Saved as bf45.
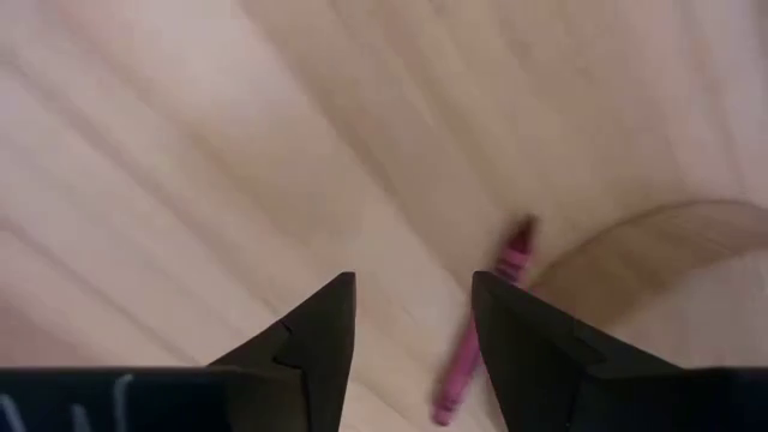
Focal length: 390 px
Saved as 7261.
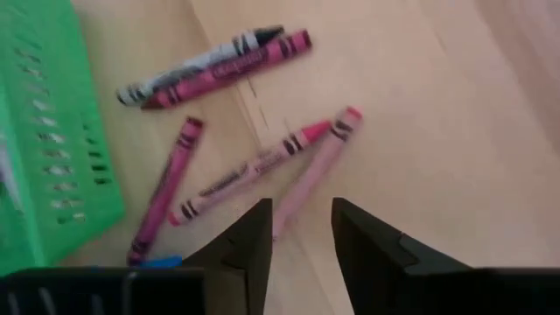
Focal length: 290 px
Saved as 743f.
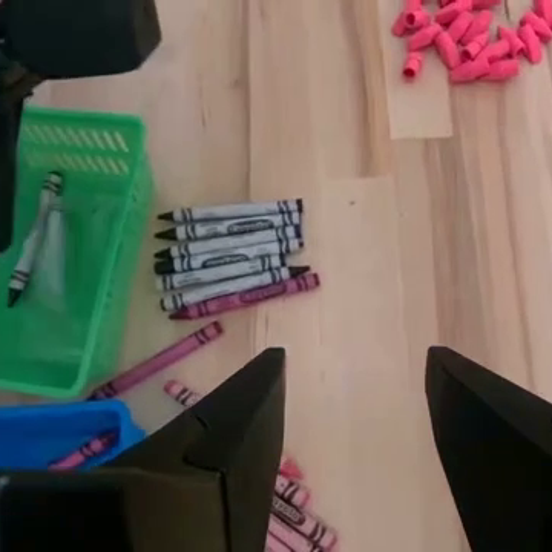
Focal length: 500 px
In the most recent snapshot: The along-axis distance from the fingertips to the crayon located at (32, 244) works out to 19.8 cm.
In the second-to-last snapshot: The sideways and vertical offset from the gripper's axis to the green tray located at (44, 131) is 10.6 cm to the left and 2.6 cm up.
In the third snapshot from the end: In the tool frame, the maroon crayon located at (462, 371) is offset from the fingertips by 2.1 cm to the right, 5.2 cm down and 2.4 cm forward.
